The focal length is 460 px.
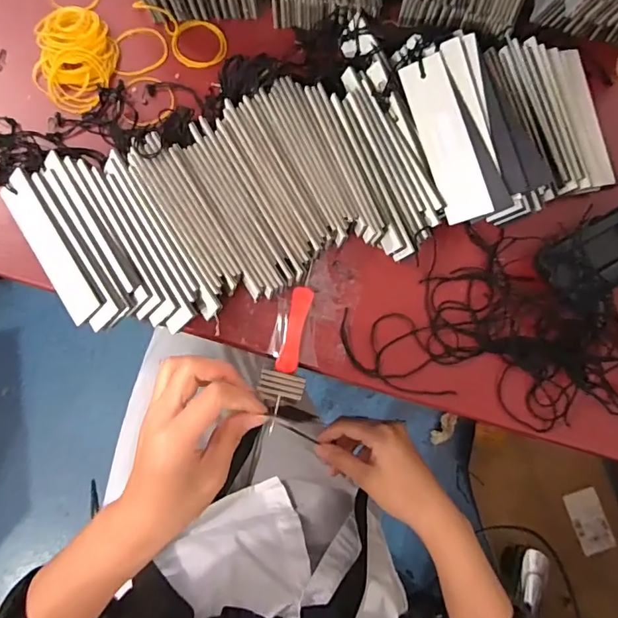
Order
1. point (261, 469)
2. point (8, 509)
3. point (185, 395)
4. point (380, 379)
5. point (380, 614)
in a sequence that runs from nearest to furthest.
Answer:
point (185, 395)
point (380, 379)
point (380, 614)
point (261, 469)
point (8, 509)

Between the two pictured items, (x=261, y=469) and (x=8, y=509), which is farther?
(x=8, y=509)

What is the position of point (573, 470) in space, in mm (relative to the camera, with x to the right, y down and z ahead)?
(571, 345, 1066)

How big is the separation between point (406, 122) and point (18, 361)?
3.583 feet

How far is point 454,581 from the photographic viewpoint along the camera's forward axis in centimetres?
39.9

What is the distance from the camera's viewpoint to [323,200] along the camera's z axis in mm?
338

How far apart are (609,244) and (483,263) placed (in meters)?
0.104

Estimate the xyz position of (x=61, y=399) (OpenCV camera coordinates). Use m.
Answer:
(-0.583, 0.210, 1.085)

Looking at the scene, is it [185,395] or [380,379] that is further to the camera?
[380,379]

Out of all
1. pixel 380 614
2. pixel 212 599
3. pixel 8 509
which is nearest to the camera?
pixel 212 599

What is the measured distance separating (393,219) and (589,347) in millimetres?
175

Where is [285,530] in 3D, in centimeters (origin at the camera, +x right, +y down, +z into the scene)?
(-2.4, 21.8, 48.1)

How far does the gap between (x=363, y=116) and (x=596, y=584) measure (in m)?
1.162

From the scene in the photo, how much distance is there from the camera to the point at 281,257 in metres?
0.328

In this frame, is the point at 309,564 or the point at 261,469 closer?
the point at 309,564

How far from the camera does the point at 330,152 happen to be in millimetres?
343

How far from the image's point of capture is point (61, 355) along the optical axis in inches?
42.81

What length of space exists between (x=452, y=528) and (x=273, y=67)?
398 mm

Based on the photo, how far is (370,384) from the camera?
0.355m

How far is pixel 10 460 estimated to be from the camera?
1.066m

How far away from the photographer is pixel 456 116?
0.330 metres

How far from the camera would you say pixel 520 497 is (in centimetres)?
110.4

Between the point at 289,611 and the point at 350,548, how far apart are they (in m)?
0.098
